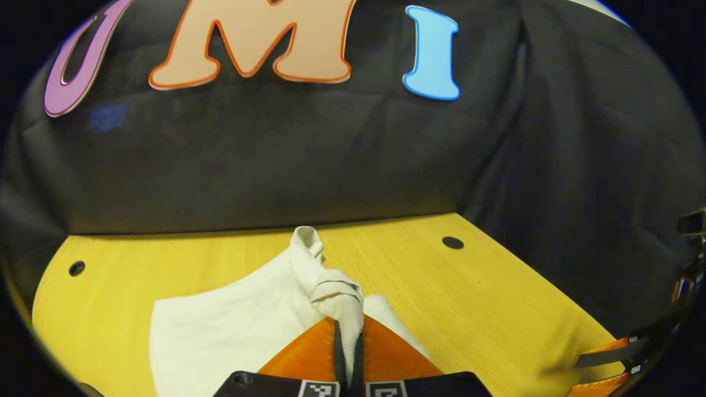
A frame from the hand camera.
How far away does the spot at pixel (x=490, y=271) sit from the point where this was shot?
About 16 in
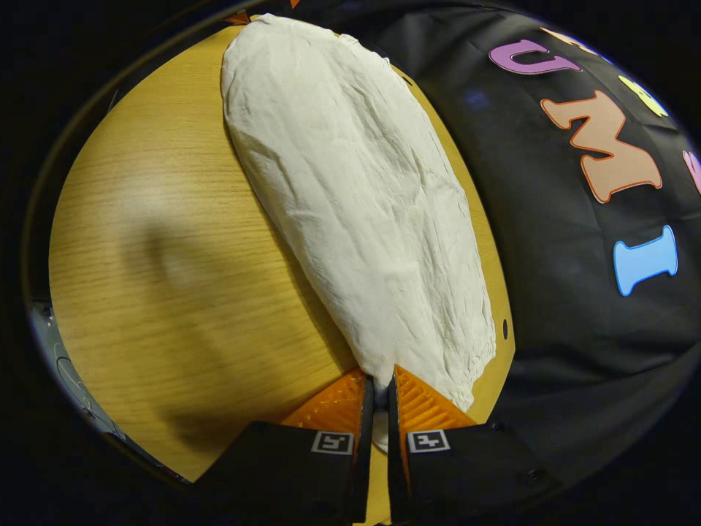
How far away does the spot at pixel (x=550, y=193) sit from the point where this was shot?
About 18 in
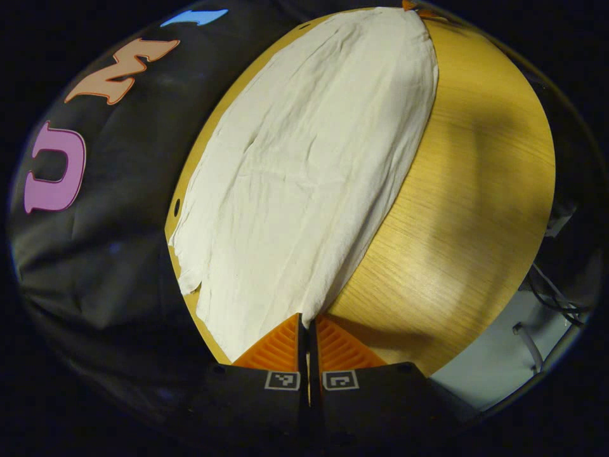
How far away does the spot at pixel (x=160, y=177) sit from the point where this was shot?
About 20 in
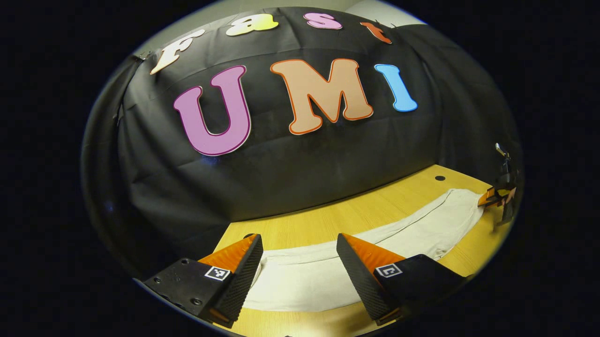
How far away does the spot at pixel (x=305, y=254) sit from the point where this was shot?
About 13 in
